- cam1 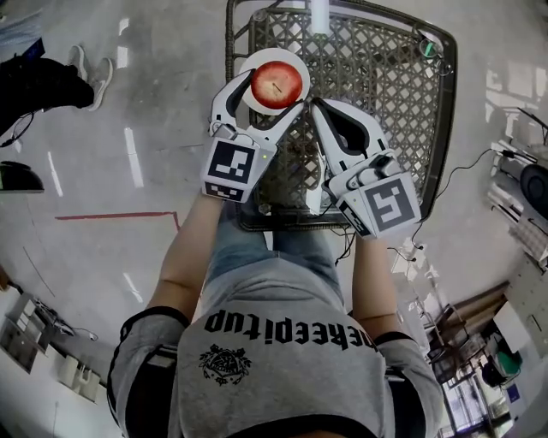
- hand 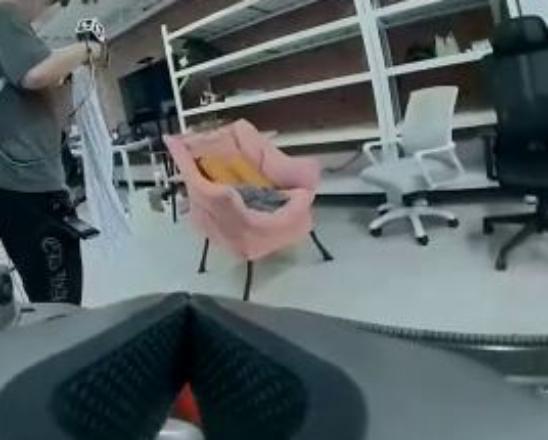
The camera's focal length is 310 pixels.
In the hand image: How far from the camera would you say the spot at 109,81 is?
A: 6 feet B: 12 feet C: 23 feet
B
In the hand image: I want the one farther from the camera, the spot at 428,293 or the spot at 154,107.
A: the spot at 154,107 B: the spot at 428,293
A
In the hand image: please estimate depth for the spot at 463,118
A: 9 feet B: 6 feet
B
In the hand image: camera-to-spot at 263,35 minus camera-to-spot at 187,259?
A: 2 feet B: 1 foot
A
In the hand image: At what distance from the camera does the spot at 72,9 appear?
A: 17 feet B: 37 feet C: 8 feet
C
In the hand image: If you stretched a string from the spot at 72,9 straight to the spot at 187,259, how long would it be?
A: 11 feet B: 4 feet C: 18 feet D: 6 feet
A
